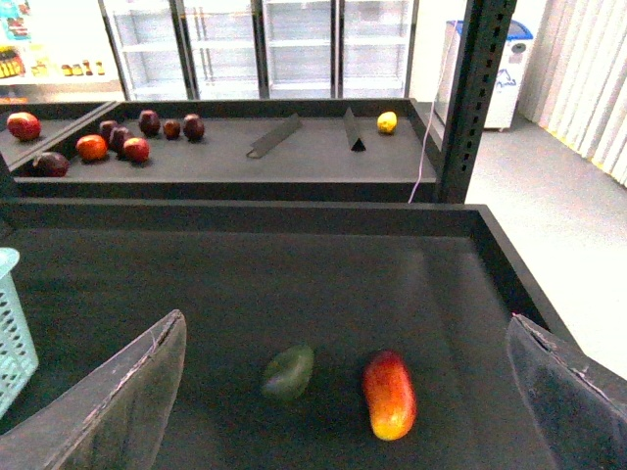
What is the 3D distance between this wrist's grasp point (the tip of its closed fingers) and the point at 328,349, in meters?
0.519

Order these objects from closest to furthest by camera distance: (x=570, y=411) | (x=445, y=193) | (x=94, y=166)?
(x=570, y=411) < (x=445, y=193) < (x=94, y=166)

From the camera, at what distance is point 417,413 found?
50.7cm

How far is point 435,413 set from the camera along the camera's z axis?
0.507m

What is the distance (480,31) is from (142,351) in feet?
2.507

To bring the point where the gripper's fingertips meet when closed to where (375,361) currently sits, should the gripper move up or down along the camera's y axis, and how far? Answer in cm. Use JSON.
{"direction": "down", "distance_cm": 14.2}

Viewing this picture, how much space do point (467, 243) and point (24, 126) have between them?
60.34 inches

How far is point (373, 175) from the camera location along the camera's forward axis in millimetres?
1106

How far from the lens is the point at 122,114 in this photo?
155.4 centimetres

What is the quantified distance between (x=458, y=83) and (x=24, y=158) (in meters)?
1.170

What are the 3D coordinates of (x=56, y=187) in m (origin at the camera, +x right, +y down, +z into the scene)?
(-0.649, -0.131, 0.975)

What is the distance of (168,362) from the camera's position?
0.285ft

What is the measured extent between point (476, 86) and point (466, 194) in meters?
0.230

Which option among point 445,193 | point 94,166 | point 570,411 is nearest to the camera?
point 570,411

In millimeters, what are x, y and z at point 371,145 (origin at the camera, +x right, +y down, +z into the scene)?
(195, -316, 1306)

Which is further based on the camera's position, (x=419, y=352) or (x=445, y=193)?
(x=445, y=193)

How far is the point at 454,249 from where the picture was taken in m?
0.823

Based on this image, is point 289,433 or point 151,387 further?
point 289,433

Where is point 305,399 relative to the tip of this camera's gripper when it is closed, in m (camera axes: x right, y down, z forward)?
(-0.019, 0.193, 0.425)

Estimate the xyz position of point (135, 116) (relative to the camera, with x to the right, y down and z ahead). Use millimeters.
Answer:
(-723, -503, 1575)

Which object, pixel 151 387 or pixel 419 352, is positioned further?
pixel 419 352

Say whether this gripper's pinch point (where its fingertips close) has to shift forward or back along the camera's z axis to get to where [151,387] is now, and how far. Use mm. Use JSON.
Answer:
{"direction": "back", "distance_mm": 20}

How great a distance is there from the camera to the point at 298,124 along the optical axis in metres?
1.472

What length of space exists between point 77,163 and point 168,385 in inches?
54.00

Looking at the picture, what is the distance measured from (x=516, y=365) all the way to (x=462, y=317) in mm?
607

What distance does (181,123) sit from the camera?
5.073ft

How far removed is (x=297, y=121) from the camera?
4.839 feet
